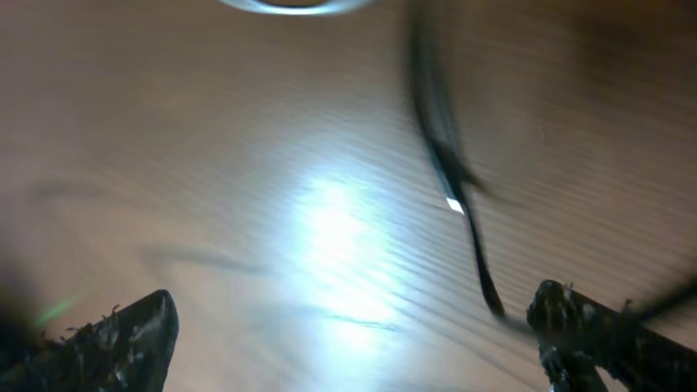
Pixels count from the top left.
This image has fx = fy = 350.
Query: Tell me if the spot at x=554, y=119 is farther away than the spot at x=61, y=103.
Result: No.
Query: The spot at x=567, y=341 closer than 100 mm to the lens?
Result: Yes.
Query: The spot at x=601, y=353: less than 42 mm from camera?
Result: No.
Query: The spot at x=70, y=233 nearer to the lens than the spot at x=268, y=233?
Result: No.
